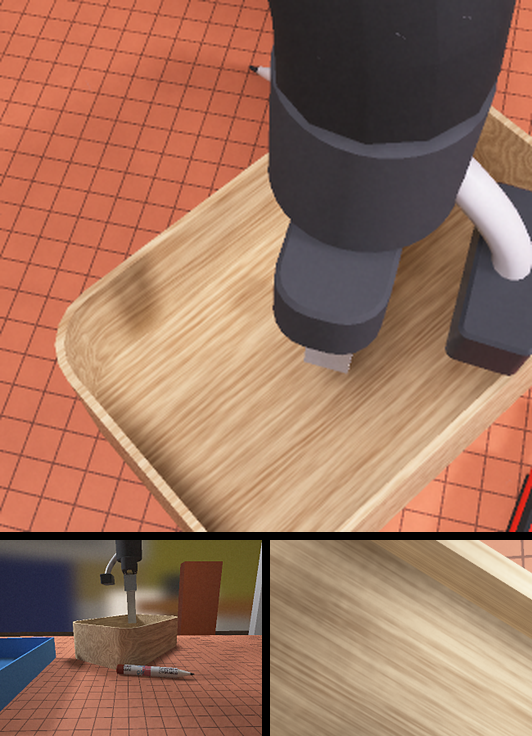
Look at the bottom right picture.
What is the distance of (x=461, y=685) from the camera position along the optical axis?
0.522 feet

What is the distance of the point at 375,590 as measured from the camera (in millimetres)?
162

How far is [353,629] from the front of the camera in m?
0.164

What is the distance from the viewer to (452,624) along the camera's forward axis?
0.522ft

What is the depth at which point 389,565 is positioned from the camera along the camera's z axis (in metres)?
0.162

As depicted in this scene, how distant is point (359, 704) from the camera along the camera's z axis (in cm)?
16.4
